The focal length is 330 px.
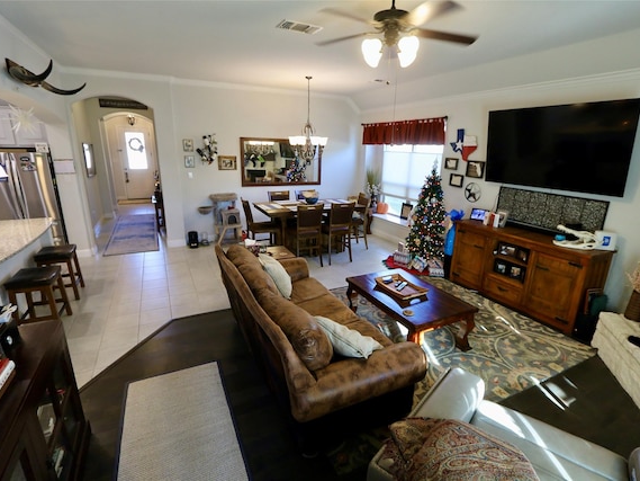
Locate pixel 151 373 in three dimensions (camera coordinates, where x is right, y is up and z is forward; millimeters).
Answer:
(-1346, -1064, 2678)

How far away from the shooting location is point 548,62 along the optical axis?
3.33 meters

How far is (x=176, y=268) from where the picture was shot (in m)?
4.96

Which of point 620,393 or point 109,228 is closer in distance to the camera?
point 620,393

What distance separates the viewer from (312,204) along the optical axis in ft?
18.1

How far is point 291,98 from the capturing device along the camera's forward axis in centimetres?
636

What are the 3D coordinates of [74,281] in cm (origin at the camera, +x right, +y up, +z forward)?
(-284, -47, 392)

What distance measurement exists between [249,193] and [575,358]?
18.2 feet

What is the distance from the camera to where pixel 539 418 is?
87.2 inches

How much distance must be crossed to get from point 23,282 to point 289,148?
15.4 feet

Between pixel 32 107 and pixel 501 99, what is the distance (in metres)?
5.81

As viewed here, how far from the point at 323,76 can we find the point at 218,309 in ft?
12.0

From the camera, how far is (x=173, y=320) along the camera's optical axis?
3.48 m

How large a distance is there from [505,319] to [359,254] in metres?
2.67

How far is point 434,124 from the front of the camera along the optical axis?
16.9 ft

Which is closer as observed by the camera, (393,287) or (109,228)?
(393,287)

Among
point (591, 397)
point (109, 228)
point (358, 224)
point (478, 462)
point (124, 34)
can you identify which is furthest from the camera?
point (109, 228)

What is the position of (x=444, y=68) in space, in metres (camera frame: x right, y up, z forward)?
(1.61, 2.20, 4.11)

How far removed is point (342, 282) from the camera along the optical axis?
451 centimetres

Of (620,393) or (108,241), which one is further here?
(108,241)

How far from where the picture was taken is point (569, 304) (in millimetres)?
3155

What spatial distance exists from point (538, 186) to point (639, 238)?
3.48ft

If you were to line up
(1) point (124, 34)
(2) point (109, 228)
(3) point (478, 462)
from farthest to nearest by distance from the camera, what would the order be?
(2) point (109, 228)
(1) point (124, 34)
(3) point (478, 462)
